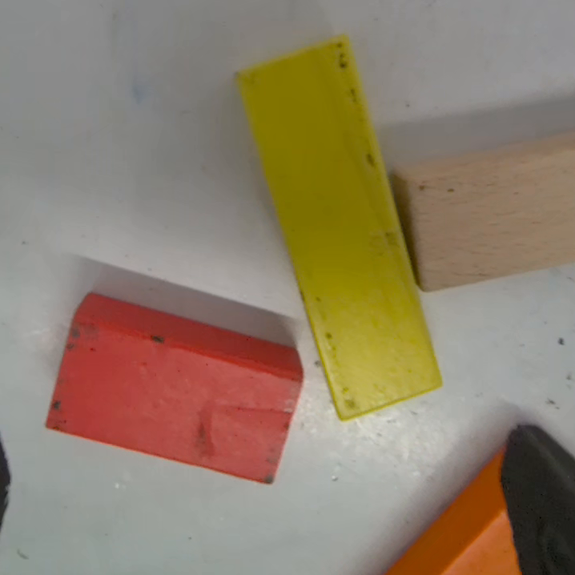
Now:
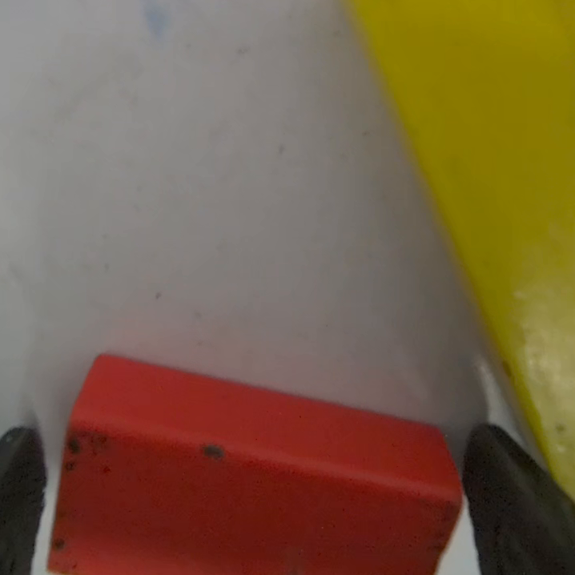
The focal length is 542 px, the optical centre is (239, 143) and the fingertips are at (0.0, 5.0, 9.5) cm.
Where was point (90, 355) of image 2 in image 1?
[84, 292]
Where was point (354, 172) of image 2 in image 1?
[242, 185]
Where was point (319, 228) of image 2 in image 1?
[223, 216]
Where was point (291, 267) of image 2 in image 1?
[207, 239]
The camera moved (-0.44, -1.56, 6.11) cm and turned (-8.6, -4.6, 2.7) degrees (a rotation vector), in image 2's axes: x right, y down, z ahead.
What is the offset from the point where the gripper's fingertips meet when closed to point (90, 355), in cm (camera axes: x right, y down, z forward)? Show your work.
In image 1: (84, 292)
Lens distortion: small
Without the rotation = (84, 292) rotated by (8.6, 4.6, -2.7) degrees = (139, 211)
Disparity in y = 211 − 355 = -144 px
Pixels from centre = 211 − 143 = 68 px
Depth = (focal length × move down − pixels from centre × move ahead) ÷ disparity = (542 × (-1.56) − 68 × 6.11) ÷ (-144) = (-845.52 − 415.48) ÷ (-144) = -1261 ÷ (-144) = 8.8 cm
Right of the camera ≈ -2.4 cm
Down from the camera ≈ 3.2 cm
From the fingertips = (right, down, depth) − fingertips = (-2.4, 3.2, 8.8) − (0.0, 5.0, 9.5) = (-2.4, -1.8, -0.7) cm
Would the fingertips close on that exact spot? no
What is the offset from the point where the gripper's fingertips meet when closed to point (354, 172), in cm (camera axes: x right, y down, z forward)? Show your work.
In image 1: (242, 185)
Lens distortion: small
Without the rotation = (242, 185) rotated by (8.6, 4.6, -2.7) degrees = (286, 102)
Disparity in y = 102 − 172 = -70 px
Pixels from centre = 102 − 143 = -41 px
Depth = (focal length × move down − pixels from centre × move ahead) ÷ disparity = (542 × (-1.56) − (-41) × 6.11) ÷ (-70) = (-845.52 − (-250.51)) ÷ (-70) = -595.01 ÷ (-70) = 8.5 cm
Right of the camera = (x − centre x) × depth ÷ focal length = (354 − 239) × 8.5 ÷ 542 = 1.8 cm
Down from the camera = (y − centre y) × depth ÷ focal length = (172 − 143) × 8.5 ÷ 542 = 0.5 cm
From the fingertips = (right, down, depth) − fingertips = (1.8, 0.5, 8.5) − (0.0, 5.0, 9.5) = (1.8, -4.5, -1.0) cm
Would the fingertips close on that exact spot? no
